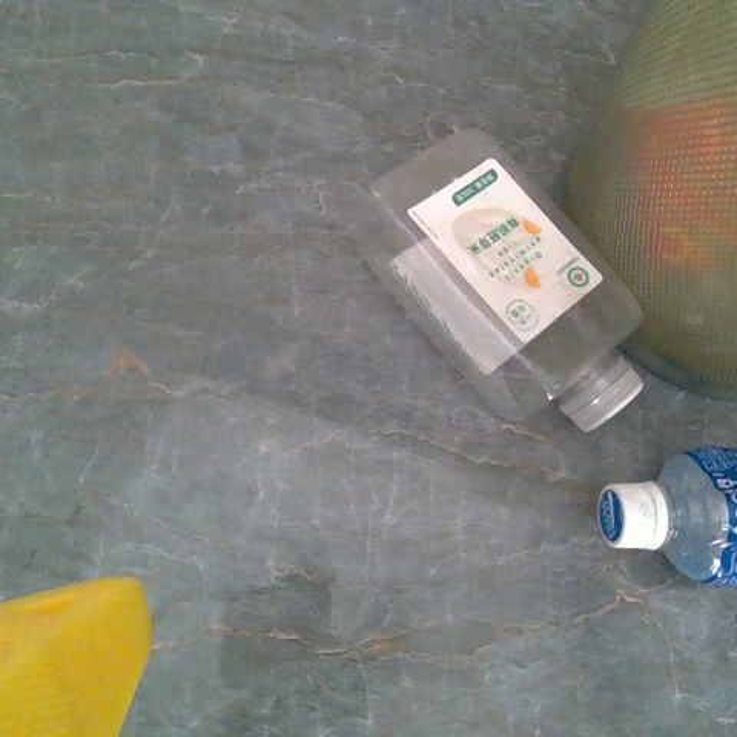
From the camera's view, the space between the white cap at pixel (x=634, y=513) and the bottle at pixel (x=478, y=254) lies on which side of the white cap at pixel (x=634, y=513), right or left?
Left
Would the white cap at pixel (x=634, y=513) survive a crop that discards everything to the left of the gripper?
Yes
